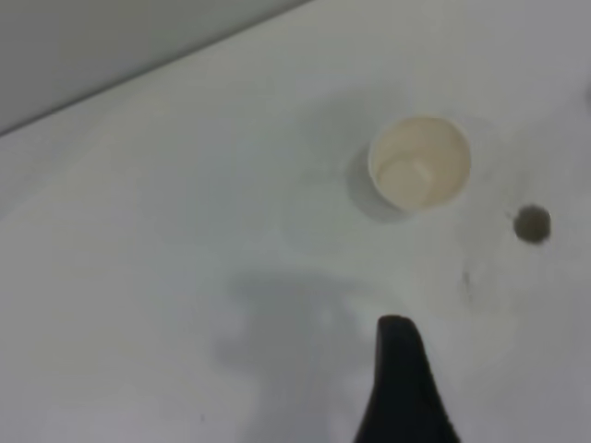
In reality, the stain at column 532, row 221 is 3.7 centimetres wide.
From the lens, the stain at column 532, row 221 is about 58.5 centimetres away.
